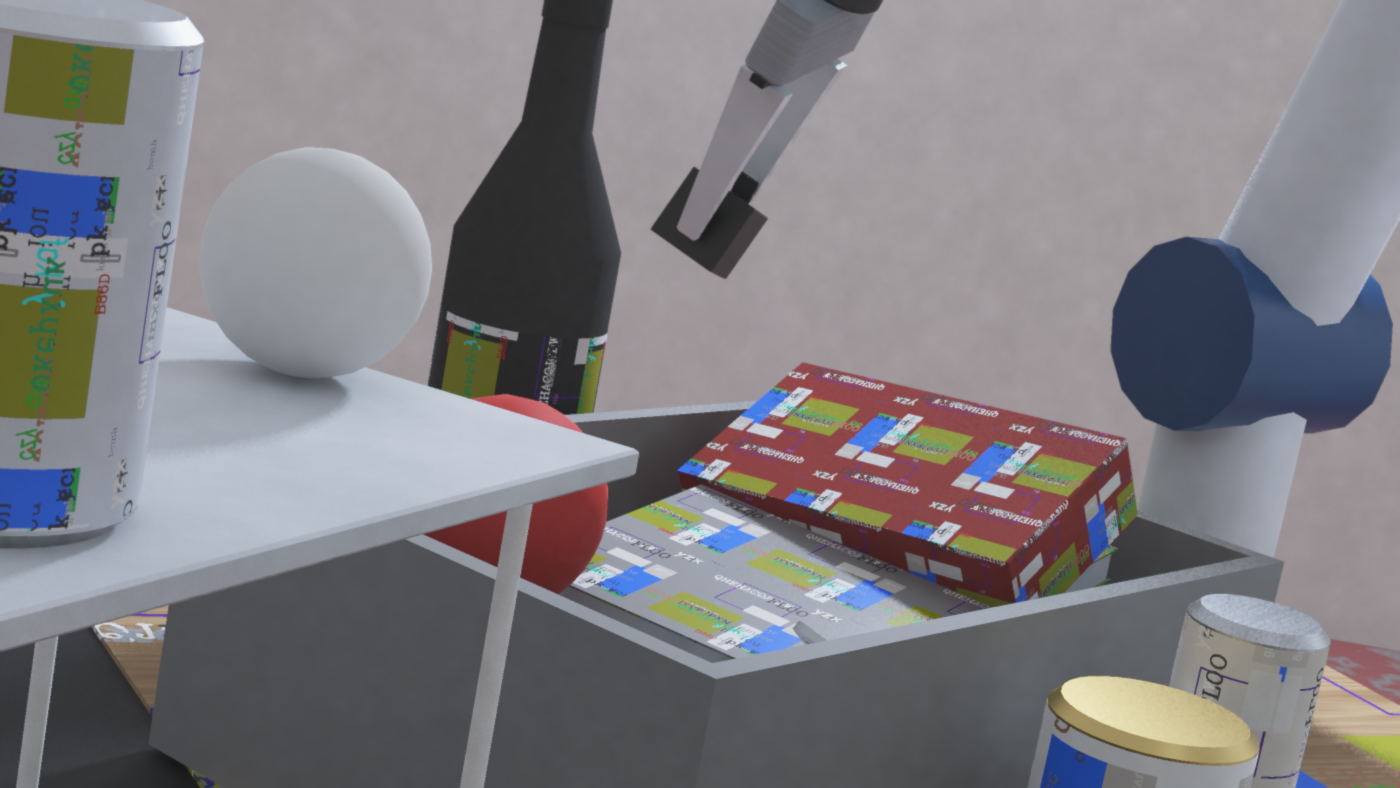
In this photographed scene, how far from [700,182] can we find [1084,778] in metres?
0.769

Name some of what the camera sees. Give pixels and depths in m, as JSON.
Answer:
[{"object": "box", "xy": [927, 481], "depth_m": 1.049}, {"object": "ball", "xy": [315, 263], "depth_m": 0.678}]

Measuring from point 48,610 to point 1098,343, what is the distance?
11.341ft

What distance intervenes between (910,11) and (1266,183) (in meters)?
2.594

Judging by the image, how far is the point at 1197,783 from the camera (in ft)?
2.764

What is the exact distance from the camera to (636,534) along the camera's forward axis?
1.029 meters

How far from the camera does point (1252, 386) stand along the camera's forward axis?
1.198 metres

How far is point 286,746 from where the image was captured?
0.913 metres

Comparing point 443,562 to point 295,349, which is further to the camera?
point 443,562

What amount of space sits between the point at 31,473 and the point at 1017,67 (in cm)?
335.8

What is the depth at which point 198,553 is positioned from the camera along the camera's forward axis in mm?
538

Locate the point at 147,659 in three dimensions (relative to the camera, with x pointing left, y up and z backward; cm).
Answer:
(23.1, -11.1, -105.4)

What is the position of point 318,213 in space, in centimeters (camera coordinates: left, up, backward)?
(10.3, 4.9, -68.0)

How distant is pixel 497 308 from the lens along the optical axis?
3.609ft

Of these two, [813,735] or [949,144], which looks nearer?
[813,735]

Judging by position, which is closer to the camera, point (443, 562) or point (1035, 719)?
point (443, 562)

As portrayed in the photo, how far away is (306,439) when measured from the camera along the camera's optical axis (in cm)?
64.7

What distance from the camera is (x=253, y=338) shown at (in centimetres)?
69.0
